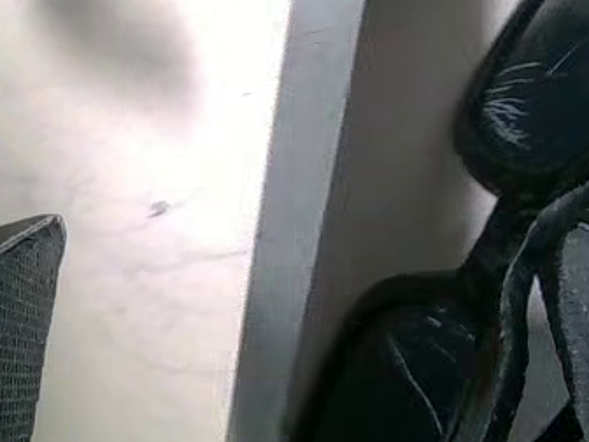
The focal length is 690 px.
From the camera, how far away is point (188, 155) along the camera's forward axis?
0.549 ft

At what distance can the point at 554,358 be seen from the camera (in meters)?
0.10

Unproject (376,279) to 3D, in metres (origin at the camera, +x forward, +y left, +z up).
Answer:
(0.117, -0.013, -0.009)

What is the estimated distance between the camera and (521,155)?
0.11 meters

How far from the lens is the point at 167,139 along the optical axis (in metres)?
0.17

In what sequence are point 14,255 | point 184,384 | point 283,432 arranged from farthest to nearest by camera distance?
point 184,384 → point 283,432 → point 14,255

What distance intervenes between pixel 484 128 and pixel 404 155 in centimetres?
1.4

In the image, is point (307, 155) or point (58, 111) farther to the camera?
point (58, 111)

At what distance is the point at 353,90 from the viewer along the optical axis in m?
0.11

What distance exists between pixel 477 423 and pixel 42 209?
0.13 m

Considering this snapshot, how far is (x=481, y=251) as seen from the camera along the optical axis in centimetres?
10.2

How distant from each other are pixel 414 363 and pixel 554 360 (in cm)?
1.9

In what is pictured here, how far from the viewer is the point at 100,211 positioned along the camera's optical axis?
174 mm

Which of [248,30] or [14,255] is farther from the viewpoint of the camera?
[248,30]

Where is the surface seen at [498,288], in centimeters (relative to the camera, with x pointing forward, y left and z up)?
(9.7, -2.7, -0.9)

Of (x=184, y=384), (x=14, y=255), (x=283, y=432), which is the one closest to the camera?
(x=14, y=255)

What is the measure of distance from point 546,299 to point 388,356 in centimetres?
2.4

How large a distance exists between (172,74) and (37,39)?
4.9 cm

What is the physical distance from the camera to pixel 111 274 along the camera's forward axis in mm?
170

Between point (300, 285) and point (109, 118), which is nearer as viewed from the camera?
point (300, 285)

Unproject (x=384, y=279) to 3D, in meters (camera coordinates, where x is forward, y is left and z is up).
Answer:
(0.118, -0.015, -0.010)

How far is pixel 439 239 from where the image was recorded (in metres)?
0.13
